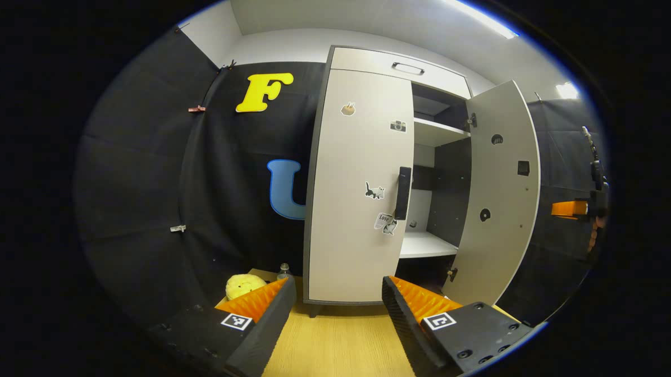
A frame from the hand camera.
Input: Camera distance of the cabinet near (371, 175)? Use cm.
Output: Roughly 45.2 cm.
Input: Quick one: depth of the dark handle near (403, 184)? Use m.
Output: Depth: 0.419 m.
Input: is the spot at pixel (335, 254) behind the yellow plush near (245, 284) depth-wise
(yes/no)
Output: no
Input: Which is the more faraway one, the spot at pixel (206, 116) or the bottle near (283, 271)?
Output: I think the spot at pixel (206, 116).
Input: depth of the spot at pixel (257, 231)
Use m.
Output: Looks like 0.810 m.
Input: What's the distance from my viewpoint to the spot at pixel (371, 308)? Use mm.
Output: Approximately 595 mm.
